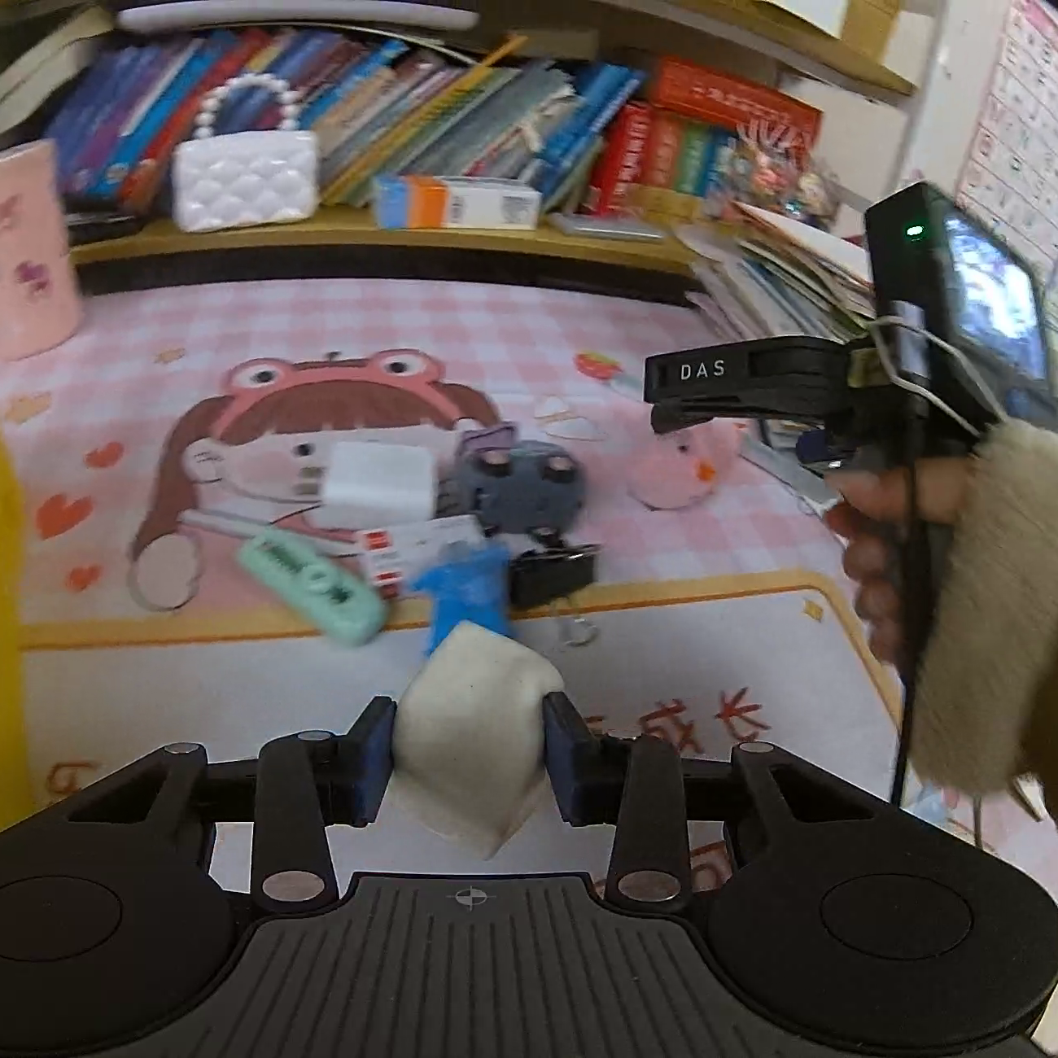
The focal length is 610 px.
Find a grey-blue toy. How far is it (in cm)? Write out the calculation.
Location: (531, 483)
Edges: (457, 489), (584, 489)
Size in the image = 584 - 457 = 127 px
True size ≈ 6.0 cm
Distance from the camera = focal length * true size / size in the image = 610 * 6.0 / 127 = 28.8 cm
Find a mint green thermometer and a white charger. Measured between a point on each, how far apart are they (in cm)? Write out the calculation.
Mint green thermometer: pixel (309, 579), depth ≈ 24.3 cm
White charger: pixel (378, 483), depth ≈ 27.4 cm
Difference in the image plane ≈ 4.9 cm
Depth difference = 27.4 - 24.3 = 3.1 cm
Distance = sqrt(difference in the image plane^2 + depth difference^2) = sqrt(4.9^2 + 3.1^2) = 5.8 cm
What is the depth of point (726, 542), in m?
0.321
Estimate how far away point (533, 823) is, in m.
0.206
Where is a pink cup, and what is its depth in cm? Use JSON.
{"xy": [15, 251], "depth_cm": 30.3}
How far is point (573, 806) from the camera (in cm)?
10.1
